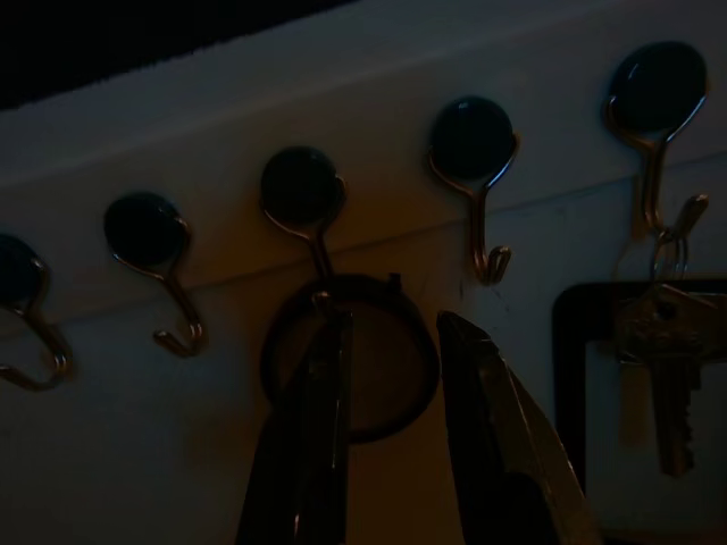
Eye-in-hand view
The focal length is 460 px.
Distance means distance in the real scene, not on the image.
Q1. Distance between the point at (19, 350) and the point at (178, 385) please
A1. Around 4.7 cm.

Q2. Distance between the point at (654, 300) and the point at (685, 257) please
A2. Around 1.5 cm.

Q3. Distance between the point at (598, 87) and the point at (394, 57) please
A3. Around 4.8 cm.

